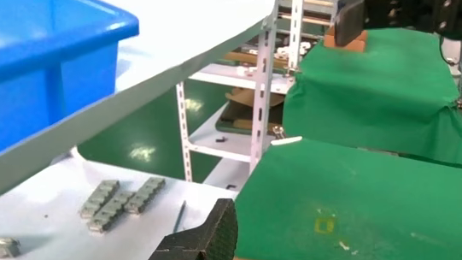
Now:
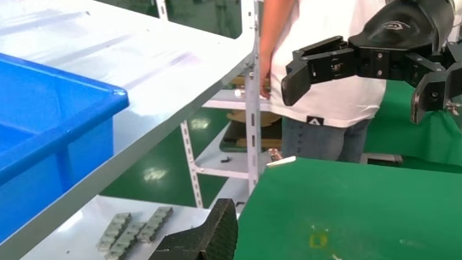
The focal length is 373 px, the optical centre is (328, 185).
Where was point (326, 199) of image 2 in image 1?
[334, 184]
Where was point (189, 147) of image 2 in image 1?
[184, 122]
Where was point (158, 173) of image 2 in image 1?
[147, 148]
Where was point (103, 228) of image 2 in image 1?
[87, 194]
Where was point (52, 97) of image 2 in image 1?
[44, 15]
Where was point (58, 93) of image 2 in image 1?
[52, 10]
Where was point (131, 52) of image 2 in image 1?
out of view
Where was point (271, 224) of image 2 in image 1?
[274, 204]
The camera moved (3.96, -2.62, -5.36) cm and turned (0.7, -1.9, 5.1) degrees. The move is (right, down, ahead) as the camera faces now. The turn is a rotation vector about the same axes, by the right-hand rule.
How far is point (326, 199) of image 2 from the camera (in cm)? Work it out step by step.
In image 1: (334, 184)
Lens distortion: small
Without the rotation = (334, 184) rotated by (-0.7, 1.9, -5.1) degrees = (346, 187)
Parallax in x = 346 − 326 = 20 px
Pixels from centre = 346 − 328 = 18 px
Depth = (focal length × move right − pixels from centre × move ahead) ÷ parallax = (373 × 3.96 − 18 × (-5.36)) ÷ 20 = (1477.08 − (-96.48)) ÷ 20 = 1573.56 ÷ 20 = 78.7 cm
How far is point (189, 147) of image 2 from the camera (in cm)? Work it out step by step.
In image 1: (184, 122)
Lens distortion: small
Without the rotation = (184, 122) rotated by (-0.7, 1.9, -5.1) degrees = (194, 140)
Parallax in y = 140 − 147 = -7 px, too small to triangulate
Depth ≈ 166.1 cm
